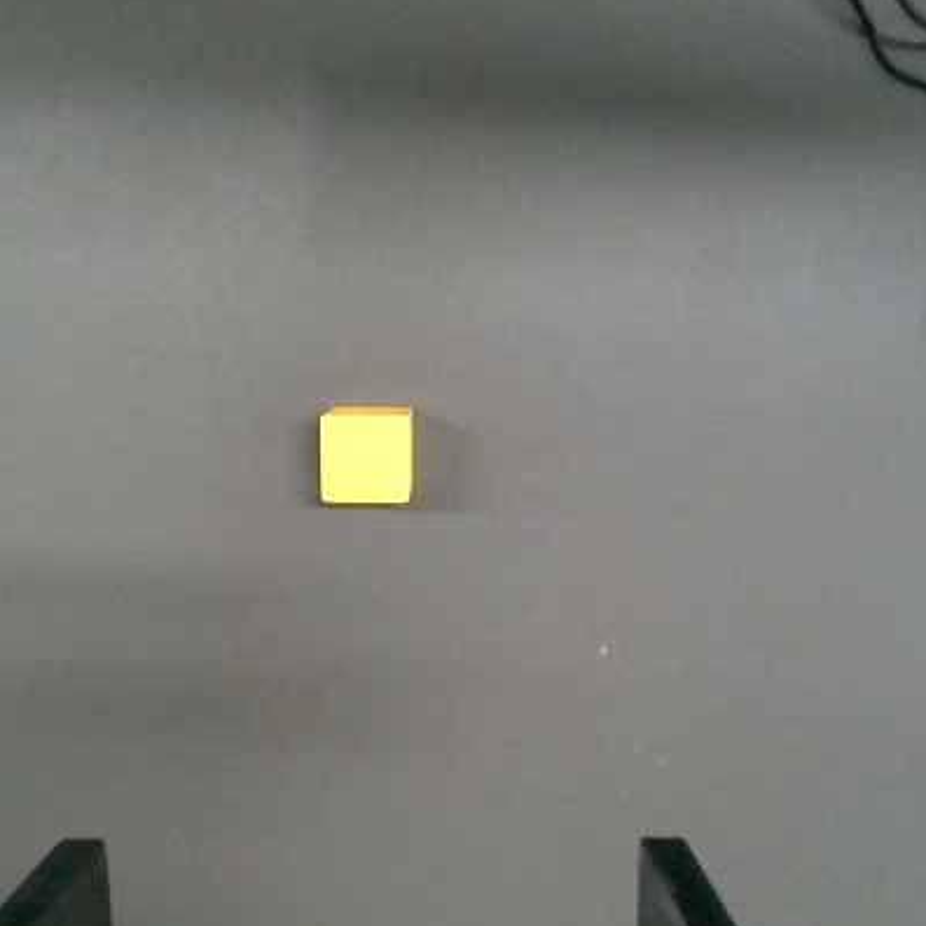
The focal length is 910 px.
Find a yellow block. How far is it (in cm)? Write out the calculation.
Location: (365, 440)
Opposite edges: (367, 408), (367, 503)
Size in pixels = 503 - 408 = 95 px
Physical size ≈ 5.3 cm
Distance from the camera = focal length * physical size / size in pixels = 910 * 5.3 / 95 = 50.8 cm
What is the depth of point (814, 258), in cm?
52.3
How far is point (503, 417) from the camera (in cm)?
54.8
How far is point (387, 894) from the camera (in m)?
0.623
